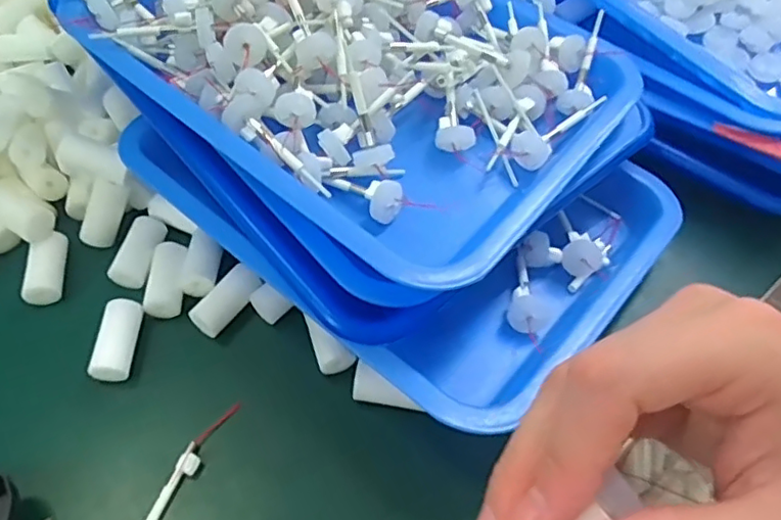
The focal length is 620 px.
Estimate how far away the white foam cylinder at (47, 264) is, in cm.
36.4
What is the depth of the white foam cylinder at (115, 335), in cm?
33.5
